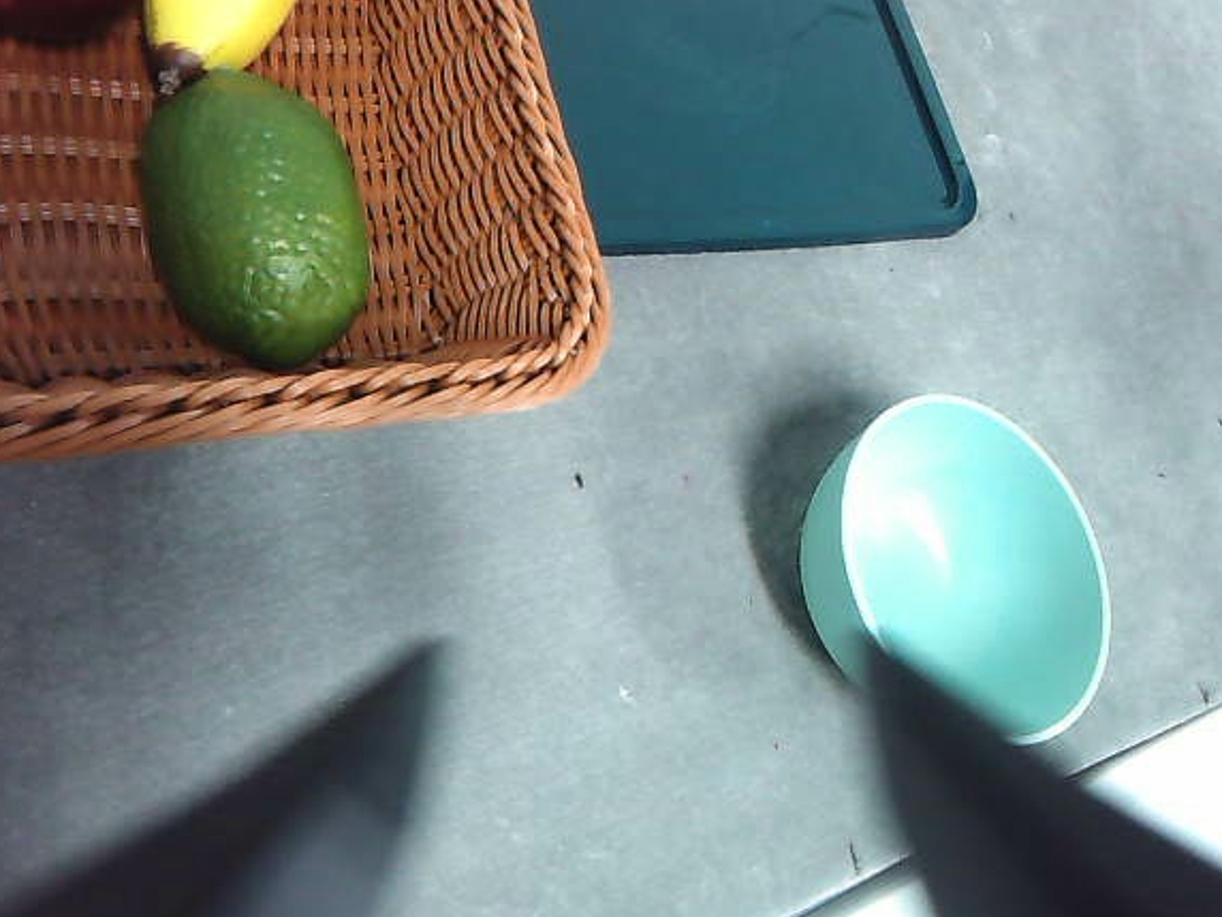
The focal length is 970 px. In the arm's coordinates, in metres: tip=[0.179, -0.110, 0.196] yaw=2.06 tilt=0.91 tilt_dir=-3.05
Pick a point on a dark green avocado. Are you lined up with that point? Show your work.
Dark green avocado: at (257, 216)
Where the gripper would land, going straight down: (366, 798)
Error right in the image ≈ -0.058 m
Error up in the image ≈ 0.126 m
Image right, in the arm's axes = (cos(yaw), sin(yaw)) = (cos(2.06), sin(2.06)) = (-0.470, 0.883)
Image up, in the arm's axes = (-sin(yaw), cos(yaw)) = (-0.883, -0.470)
Move = error right × image right + error up × image up = -0.058 × (-0.470, 0.883) + 0.126 × (-0.883, -0.470) = (-0.084, -0.110) m
Goal = tip + move = (0.179, -0.110) + (-0.084, -0.110) = (0.095, -0.220) m
Distance to move = √((-0.084)² + (-0.110)²) = 0.138 m
Lined up (within 0.02 m)? 0.138 ≥ 0.02, so no
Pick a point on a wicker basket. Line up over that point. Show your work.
Wicker basket: at (490, 319)
Where the gripper would land, going straight down: (366, 798)
Error right in the image ≈ 0.012 m
Error up in the image ≈ 0.136 m
Image right, in the arm's axes = (cos(yaw), sin(yaw)) = (cos(2.06), sin(2.06)) = (-0.470, 0.883)
Image up, in the arm's axes = (-sin(yaw), cos(yaw)) = (-0.883, -0.470)
Move = error right × image right + error up × image up = 0.012 × (-0.470, 0.883) + 0.136 × (-0.883, -0.470) = (-0.126, -0.053) m
Goal = tip + move = (0.179, -0.110) + (-0.126, -0.053) = (0.053, -0.163) m
Distance to move = √((-0.126)² + (-0.053)²) = 0.137 m
Lined up already (within 0.02 m)? 0.137 ≥ 0.02, so no
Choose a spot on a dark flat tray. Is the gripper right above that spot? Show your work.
Dark flat tray: at (733, 105)
Where the gripper would land, going straight down: (366, 798)
Error right in the image ≈ 0.121 m
Error up in the image ≈ 0.290 m
Image right, in the arm's axes = (cos(yaw), sin(yaw)) = (cos(2.06), sin(2.06)) = (-0.470, 0.883)
Image up, in the arm's axes = (-sin(yaw), cos(yaw)) = (-0.883, -0.470)
Move = error right × image right + error up × image up = 0.121 × (-0.470, 0.883) + 0.290 × (-0.883, -0.470) = (-0.313, -0.029) m
Goal = tip + move = (0.179, -0.110) + (-0.313, -0.029) = (-0.134, -0.139) m
Distance to move = √((-0.313)² + (-0.029)²) = 0.314 m
Lined up (within 0.02 m)? 0.314 ≥ 0.02, so no
